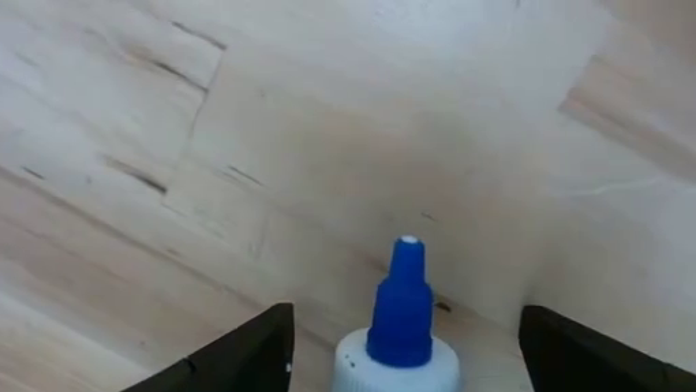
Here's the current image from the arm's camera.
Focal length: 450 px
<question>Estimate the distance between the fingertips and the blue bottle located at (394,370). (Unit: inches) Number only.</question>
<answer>1.0</answer>
